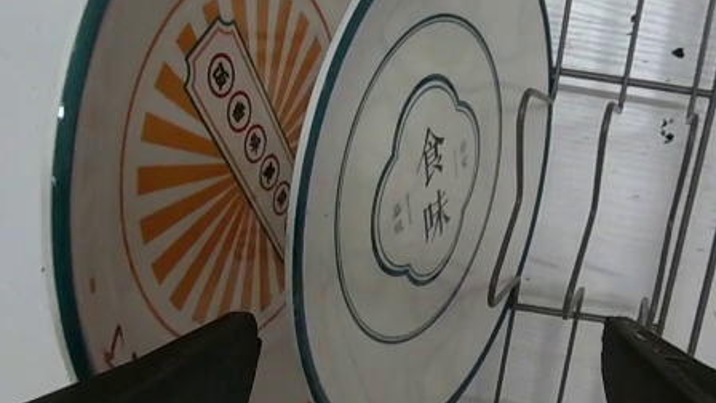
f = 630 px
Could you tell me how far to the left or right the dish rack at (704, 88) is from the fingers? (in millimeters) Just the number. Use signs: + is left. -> -125
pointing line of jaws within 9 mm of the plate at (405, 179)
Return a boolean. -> false
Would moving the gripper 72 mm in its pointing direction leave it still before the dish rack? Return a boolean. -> true
